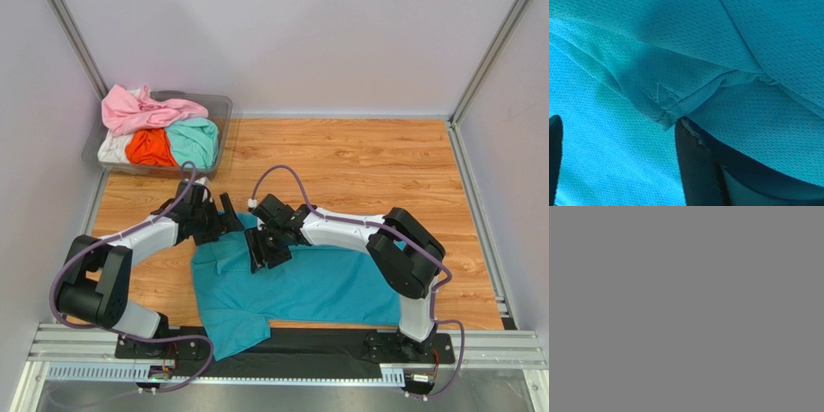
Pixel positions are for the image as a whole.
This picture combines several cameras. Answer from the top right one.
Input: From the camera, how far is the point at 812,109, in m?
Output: 0.132 m.
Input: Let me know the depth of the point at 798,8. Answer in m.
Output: 0.114 m.
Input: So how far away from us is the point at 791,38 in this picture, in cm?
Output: 11.9 cm.
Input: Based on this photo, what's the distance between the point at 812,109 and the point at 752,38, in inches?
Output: 1.4 in.
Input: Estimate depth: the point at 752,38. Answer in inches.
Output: 4.8 in.
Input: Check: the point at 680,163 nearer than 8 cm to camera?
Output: No.
